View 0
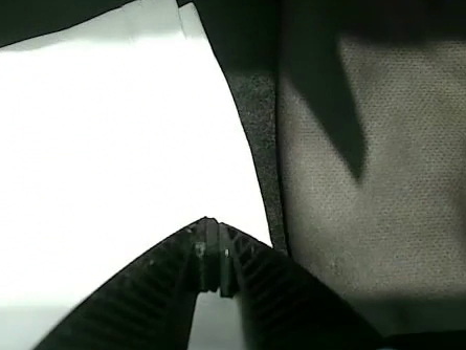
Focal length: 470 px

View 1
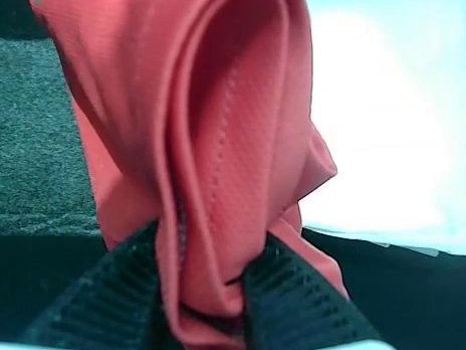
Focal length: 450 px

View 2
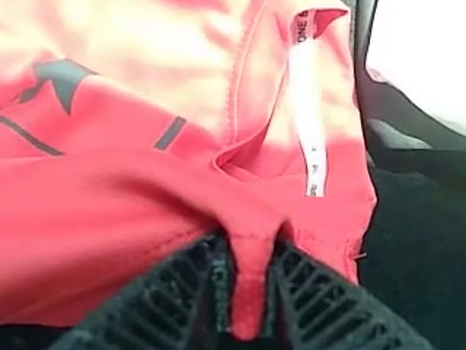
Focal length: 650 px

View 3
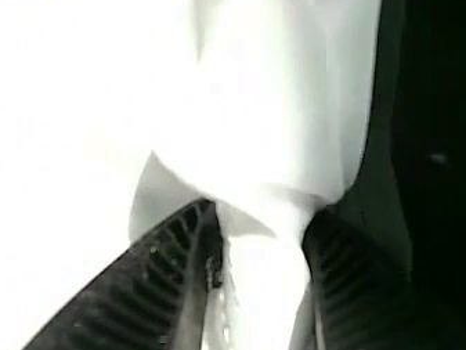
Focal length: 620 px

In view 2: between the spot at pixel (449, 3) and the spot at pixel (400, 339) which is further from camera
The spot at pixel (449, 3).
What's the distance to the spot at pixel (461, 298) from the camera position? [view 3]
21.1 cm.
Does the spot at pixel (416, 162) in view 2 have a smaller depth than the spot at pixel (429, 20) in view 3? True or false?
False.
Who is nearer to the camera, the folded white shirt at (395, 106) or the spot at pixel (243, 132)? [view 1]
The spot at pixel (243, 132).
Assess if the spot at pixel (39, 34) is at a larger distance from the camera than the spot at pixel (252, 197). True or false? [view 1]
True.
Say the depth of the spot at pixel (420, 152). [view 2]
28.7 cm.
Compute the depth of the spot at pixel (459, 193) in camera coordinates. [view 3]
21.4 cm.
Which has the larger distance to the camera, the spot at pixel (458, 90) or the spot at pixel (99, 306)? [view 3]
The spot at pixel (458, 90).
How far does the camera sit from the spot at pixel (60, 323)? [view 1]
8.7 cm.
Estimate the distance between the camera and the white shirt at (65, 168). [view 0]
17.5 cm.
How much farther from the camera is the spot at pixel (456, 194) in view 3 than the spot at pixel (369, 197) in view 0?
5.4 cm.
